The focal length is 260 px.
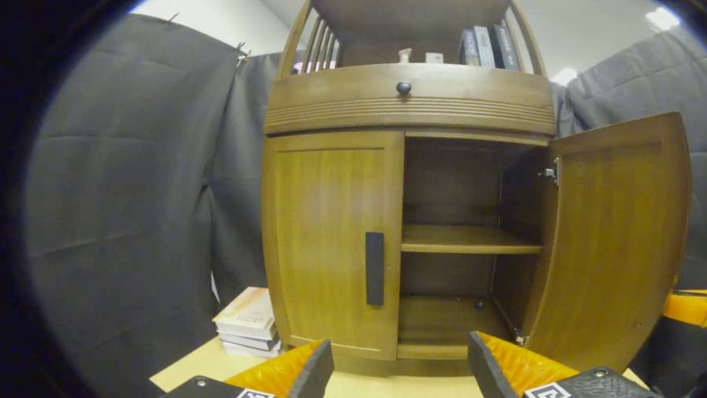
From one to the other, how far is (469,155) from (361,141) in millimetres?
425

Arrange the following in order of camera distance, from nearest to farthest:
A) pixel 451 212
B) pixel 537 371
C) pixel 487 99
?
pixel 537 371
pixel 487 99
pixel 451 212

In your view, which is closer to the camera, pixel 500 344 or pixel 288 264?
pixel 500 344

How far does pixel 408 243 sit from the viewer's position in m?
0.442

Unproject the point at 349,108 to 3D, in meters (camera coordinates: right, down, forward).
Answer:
(-0.012, -0.191, 0.445)

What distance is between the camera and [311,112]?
1.522ft

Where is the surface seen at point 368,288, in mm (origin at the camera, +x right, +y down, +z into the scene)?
(23, 186, 435)

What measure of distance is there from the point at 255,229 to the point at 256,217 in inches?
2.30

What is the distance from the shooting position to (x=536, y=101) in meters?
0.350

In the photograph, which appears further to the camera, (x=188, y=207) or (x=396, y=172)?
(x=188, y=207)

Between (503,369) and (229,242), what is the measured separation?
114.7cm

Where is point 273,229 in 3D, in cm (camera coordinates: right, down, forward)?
(-16.0, 6.5, 48.0)

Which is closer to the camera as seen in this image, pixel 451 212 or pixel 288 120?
pixel 288 120

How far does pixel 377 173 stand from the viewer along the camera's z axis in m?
0.435

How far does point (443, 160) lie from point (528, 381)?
0.734 m

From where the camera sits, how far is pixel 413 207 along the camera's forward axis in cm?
75.6

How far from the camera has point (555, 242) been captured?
0.312 m

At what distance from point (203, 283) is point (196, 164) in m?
0.564

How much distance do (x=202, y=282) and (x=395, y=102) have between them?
103.4 centimetres

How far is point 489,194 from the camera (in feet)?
2.290

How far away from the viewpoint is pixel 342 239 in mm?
454

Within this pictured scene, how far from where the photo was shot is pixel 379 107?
43.3 centimetres

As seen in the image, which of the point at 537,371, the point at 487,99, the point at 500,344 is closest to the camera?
the point at 537,371
